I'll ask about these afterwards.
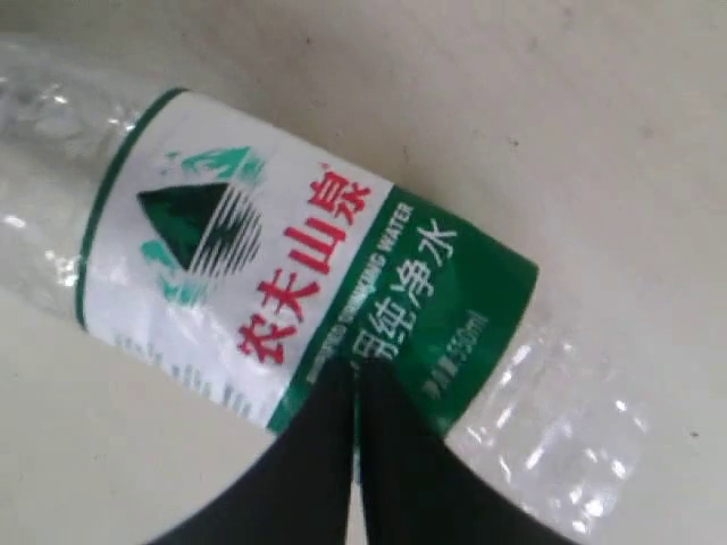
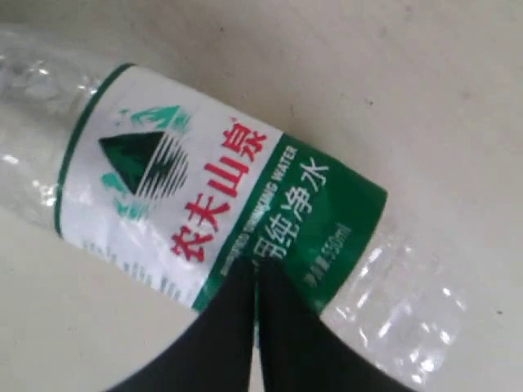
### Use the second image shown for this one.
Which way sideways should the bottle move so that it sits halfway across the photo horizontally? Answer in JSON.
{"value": "right"}

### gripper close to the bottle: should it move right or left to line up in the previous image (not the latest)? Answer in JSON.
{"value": "left"}

